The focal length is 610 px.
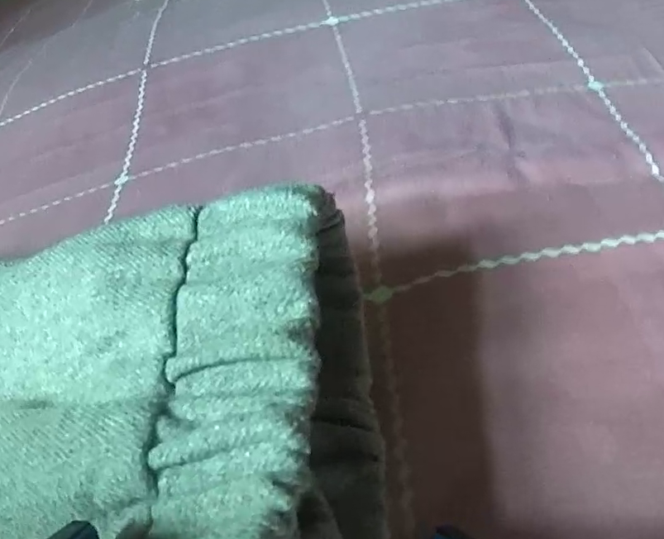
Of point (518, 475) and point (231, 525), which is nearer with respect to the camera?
point (231, 525)

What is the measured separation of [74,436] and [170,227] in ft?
0.27

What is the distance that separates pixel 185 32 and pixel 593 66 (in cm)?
34.6

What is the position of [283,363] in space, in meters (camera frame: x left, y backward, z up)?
(0.013, -0.159, -0.024)

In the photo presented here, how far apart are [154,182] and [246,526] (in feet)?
0.86

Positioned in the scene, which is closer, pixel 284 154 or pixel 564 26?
pixel 284 154

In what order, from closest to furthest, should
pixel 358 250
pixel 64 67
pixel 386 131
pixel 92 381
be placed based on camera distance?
pixel 92 381, pixel 358 250, pixel 386 131, pixel 64 67

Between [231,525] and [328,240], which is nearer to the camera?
[231,525]

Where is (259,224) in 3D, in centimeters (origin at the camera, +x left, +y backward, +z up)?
(2.3, -19.7, 1.5)

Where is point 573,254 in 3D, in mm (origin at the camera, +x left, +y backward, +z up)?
(-98, -238, 9)

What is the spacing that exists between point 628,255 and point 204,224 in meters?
0.17

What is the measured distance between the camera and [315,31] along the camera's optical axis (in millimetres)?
456

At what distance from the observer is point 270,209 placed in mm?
201

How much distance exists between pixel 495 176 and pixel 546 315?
0.298 ft

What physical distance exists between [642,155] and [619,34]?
0.15m

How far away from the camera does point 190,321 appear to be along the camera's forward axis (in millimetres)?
180

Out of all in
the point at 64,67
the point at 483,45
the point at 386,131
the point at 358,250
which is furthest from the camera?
the point at 64,67

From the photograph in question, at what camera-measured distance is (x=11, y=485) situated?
0.532ft

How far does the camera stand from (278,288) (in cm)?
17.6

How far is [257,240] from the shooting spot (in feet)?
0.63

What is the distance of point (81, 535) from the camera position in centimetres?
11.8

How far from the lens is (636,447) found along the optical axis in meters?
0.17

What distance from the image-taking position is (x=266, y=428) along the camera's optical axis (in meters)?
0.14
